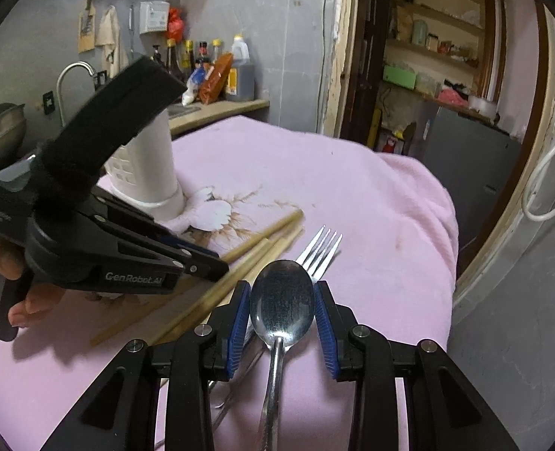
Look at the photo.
| proximity winner the spot at pixel 289,61 vs the spot at pixel 142,92 | The spot at pixel 142,92. |
| proximity winner the spot at pixel 145,281 vs the spot at pixel 425,87 | The spot at pixel 145,281. |
| proximity winner the spot at pixel 357,283 vs the spot at pixel 423,181 | The spot at pixel 357,283. |
| the spot at pixel 227,254 to the spot at pixel 142,92 straight line | 5.9 inches. |
